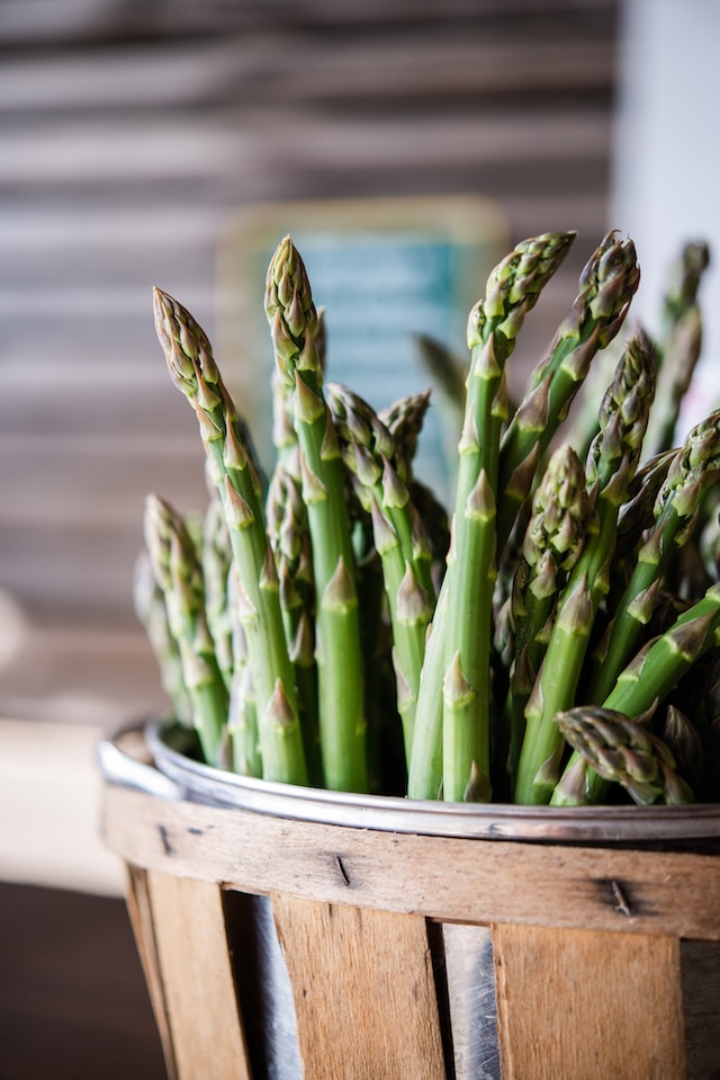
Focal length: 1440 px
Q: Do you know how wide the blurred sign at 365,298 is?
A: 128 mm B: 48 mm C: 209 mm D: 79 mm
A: C
